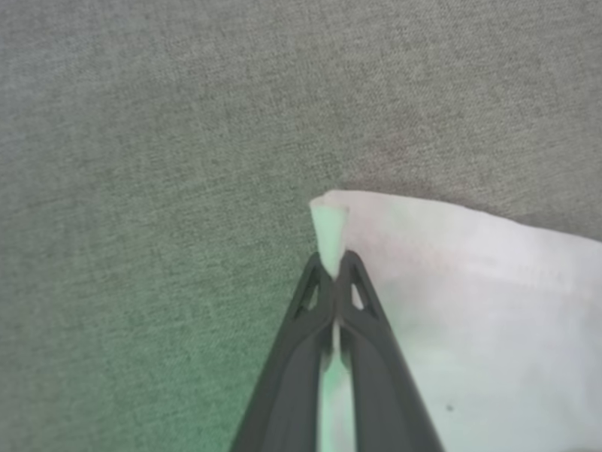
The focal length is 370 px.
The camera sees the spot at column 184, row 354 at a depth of 0.122 metres.
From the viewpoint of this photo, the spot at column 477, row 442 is 0.110 metres away.
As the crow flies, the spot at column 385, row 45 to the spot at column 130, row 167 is 0.092 metres.
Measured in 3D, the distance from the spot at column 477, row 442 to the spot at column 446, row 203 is 0.073 metres.
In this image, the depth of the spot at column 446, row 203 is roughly 0.113 metres.
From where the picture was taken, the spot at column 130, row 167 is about 0.120 metres away.
